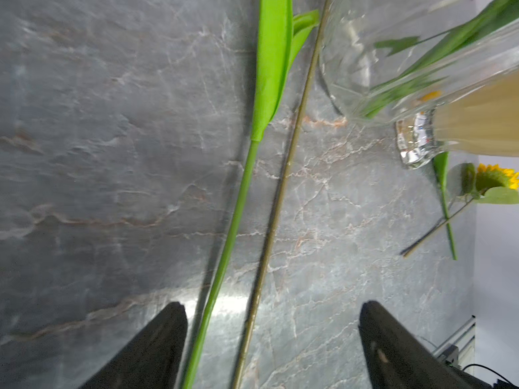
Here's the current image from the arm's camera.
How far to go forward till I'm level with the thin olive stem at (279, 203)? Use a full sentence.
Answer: The thin olive stem at (279, 203) lies ahead of the gripper tips, along the gripper axis, by 2.8 inches.
